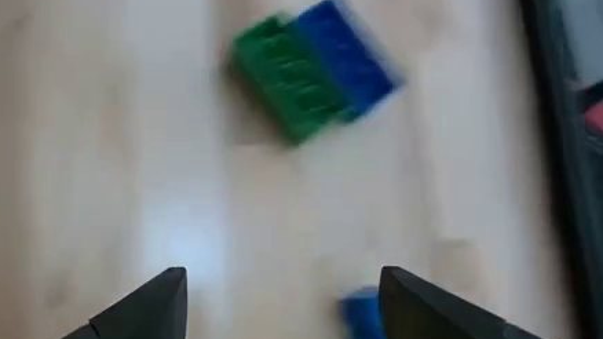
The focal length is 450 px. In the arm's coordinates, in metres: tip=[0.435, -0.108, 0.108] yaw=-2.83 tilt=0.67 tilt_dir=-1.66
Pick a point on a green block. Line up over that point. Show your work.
Green block: at (274, 58)
Spot straight below the gripper: (190, 306)
Offset right in the image ≈ 0.034 m
Offset up in the image ≈ 0.123 m
Image right, in the arm's axes = (cos(yaw), sin(yaw)) = (cos(-2.83), sin(-2.83)) = (-0.952, -0.307)
Image up, in the arm's axes = (-sin(yaw), cos(yaw)) = (0.307, -0.952)
Move = offset right × image right + offset up × image up = 0.034 × (-0.952, -0.307) + 0.123 × (0.307, -0.952) = (0.005, -0.128) m
New position = tip + move = (0.435, -0.108) + (0.005, -0.128) = (0.440, -0.236) m
Distance to move = √(0.005² + (-0.128)²) = 0.128 m
Lined up before moving (within 0.02 m)? 0.128 ≥ 0.02, so no
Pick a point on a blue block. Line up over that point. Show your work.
Blue block: at (360, 72)
Spot straight below the gripper: (190, 306)
Offset right in the image ≈ 0.081 m
Offset up in the image ≈ 0.121 m
Image right, in the arm's axes = (cos(yaw), sin(yaw)) = (cos(-2.83), sin(-2.83)) = (-0.952, -0.307)
Image up, in the arm's axes = (-sin(yaw), cos(yaw)) = (0.307, -0.952)
Move = offset right × image right + offset up × image up = 0.081 × (-0.952, -0.307) + 0.121 × (0.307, -0.952) = (-0.040, -0.140) m
New position = tip + move = (0.435, -0.108) + (-0.040, -0.140) = (0.395, -0.248) m
Distance to move = √((-0.040)² + (-0.140)²) = 0.146 m
Lined up before moving (within 0.02 m)? 0.146 ≥ 0.02, so no
